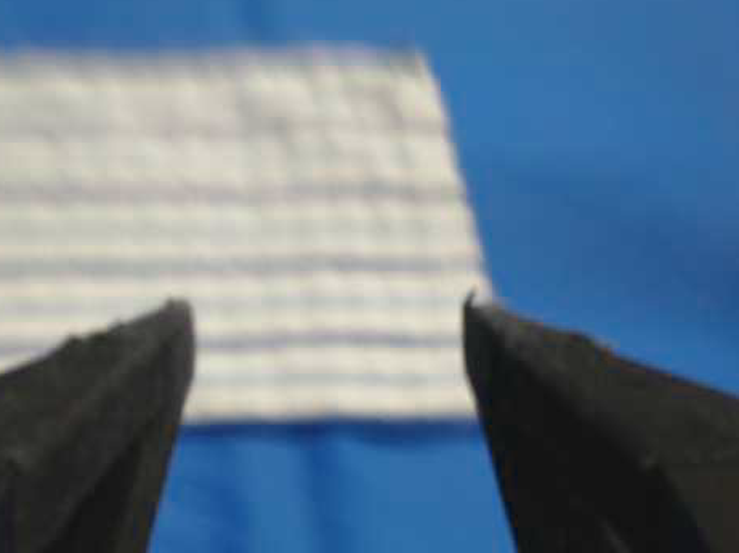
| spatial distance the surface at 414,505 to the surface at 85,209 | 14.6 cm |
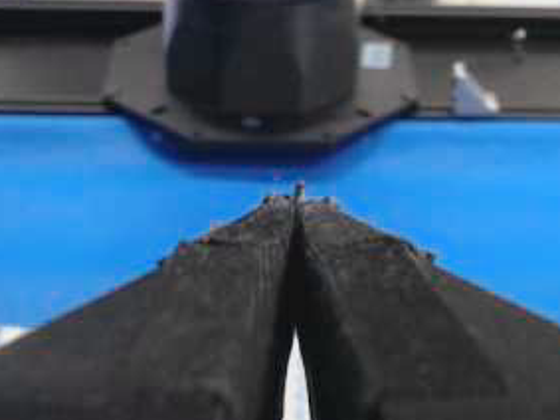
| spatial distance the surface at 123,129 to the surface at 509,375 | 71.1 cm |
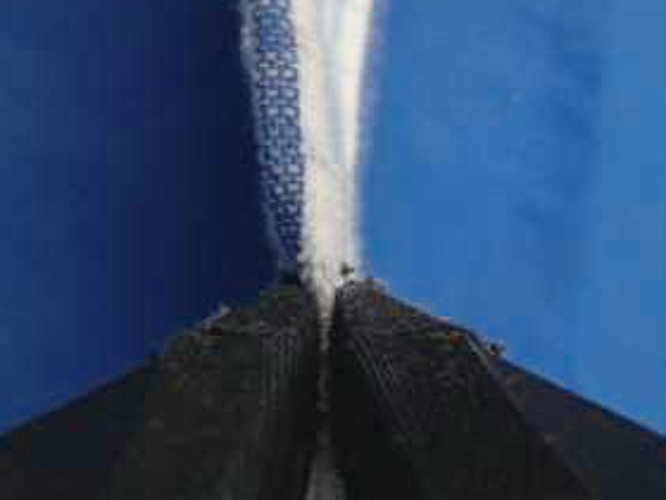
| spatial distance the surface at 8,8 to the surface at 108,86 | 2.6 cm |
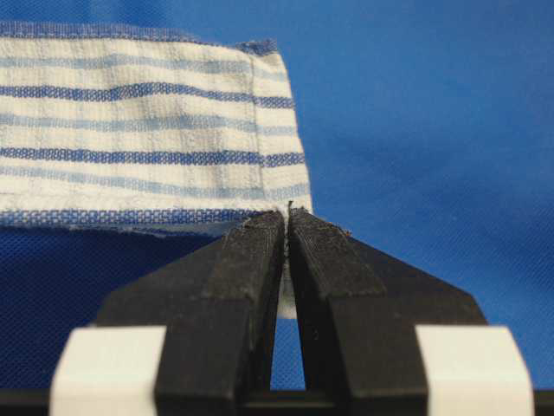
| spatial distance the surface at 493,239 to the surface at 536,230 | 2.2 cm |
